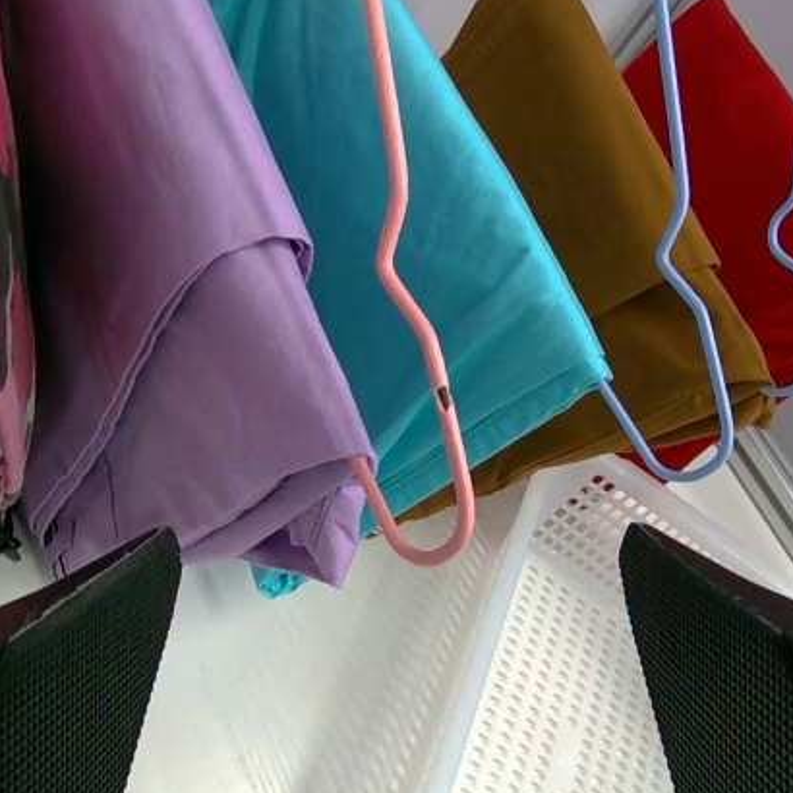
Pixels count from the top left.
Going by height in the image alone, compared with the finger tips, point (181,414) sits higher.
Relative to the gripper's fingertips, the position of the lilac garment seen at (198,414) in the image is higher.
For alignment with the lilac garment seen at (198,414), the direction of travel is left.
